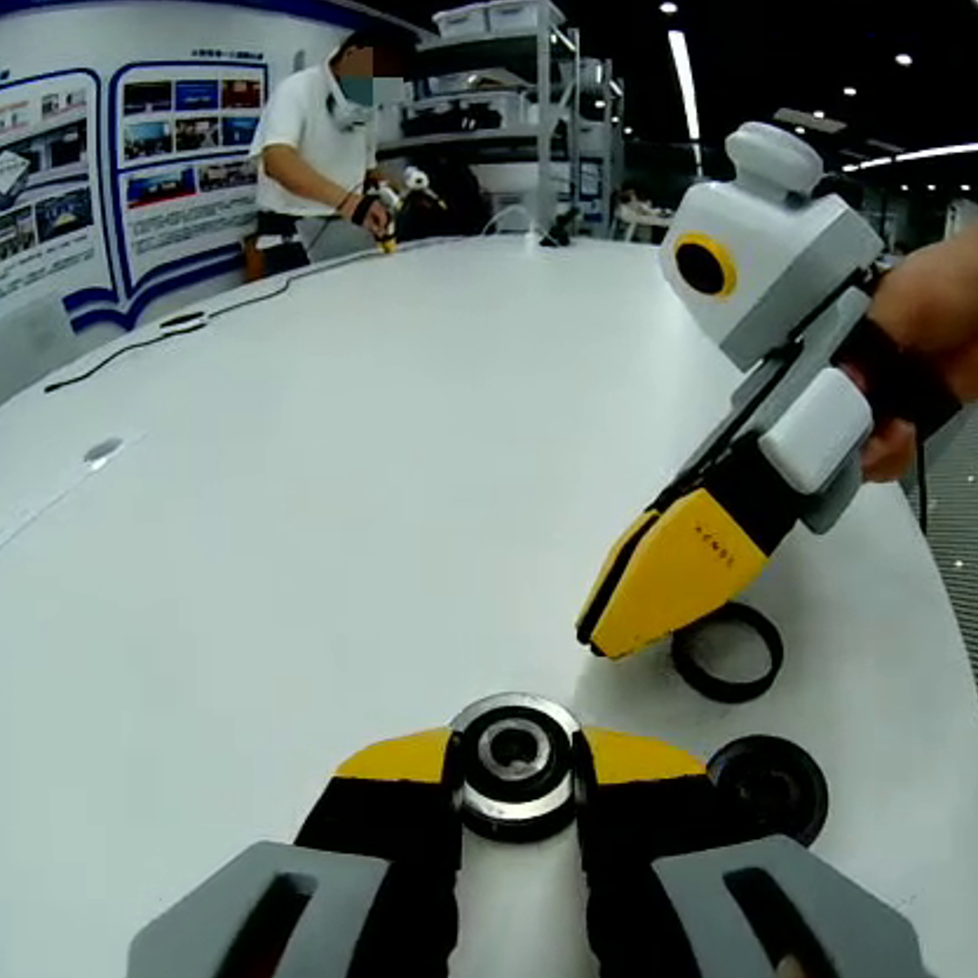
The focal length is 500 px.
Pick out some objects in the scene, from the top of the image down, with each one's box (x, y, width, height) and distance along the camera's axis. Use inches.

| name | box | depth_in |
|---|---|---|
| metal shelving rack | [577, 59, 47, 178] | 99.5 |
| white storage bin | [462, 91, 73, 38] | 72.8 |
| white storage bin | [378, 106, 25, 39] | 77.5 |
| white storage bin | [577, 120, 33, 32] | 104.1 |
| white storage bin | [471, 162, 99, 33] | 88.7 |
| black ring | [671, 603, 115, 101] | 6.3 |

